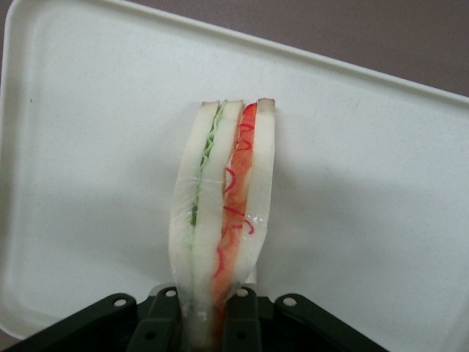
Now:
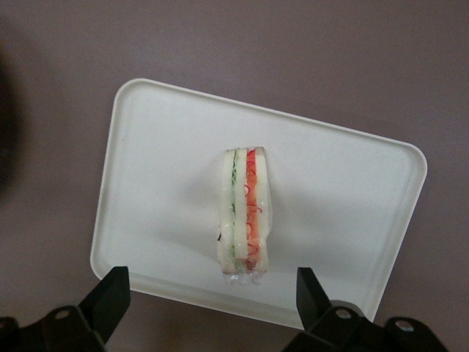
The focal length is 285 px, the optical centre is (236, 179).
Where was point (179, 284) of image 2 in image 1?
hidden
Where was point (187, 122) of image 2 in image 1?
[142, 70]
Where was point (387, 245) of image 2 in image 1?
out of view
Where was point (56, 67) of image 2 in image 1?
out of view
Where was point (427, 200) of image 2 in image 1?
out of view
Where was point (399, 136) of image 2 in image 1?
out of view
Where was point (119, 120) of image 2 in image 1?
[23, 64]
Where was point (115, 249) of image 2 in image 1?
[30, 281]
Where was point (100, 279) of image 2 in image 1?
[2, 328]
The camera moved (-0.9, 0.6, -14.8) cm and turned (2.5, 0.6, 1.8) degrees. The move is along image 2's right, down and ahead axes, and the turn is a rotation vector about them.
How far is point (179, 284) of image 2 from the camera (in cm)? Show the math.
Same point in image 1: hidden, so can't triangulate
Estimated depth ≈ 37.9 cm
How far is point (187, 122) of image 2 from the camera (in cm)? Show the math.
Same point in image 1: (142, 70)
Lens distortion: small
Without the rotation = (142, 70) rotated by (-2.5, -0.6, -1.8) degrees = (137, 87)
Parallax in x = 137 - 187 = -50 px
Pixels from centre = 137 - 236 = -99 px
Depth = (focal length * move right - pixels from centre * move ahead) / parallax = (285 * (-0.9) - (-99) * (-14.8)) / (-50) = (-256.5 - 1465.2) / (-50) = -1721.7 / (-50) = 34.4 cm
